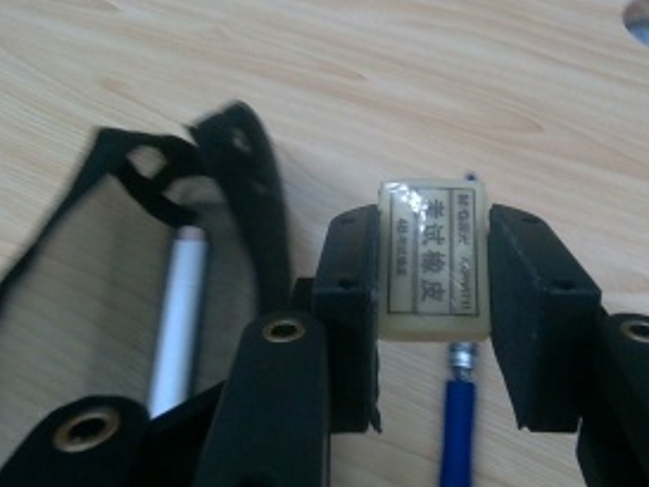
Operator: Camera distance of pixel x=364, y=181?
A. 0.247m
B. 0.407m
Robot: A
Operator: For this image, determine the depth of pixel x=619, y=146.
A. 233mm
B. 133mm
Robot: A
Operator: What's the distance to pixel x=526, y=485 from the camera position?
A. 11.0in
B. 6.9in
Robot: B
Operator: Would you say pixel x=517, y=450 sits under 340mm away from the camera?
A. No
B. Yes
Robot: B
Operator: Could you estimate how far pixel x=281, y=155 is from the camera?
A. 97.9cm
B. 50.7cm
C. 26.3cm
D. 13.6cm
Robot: C
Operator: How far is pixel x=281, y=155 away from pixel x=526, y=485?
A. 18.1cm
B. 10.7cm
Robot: A
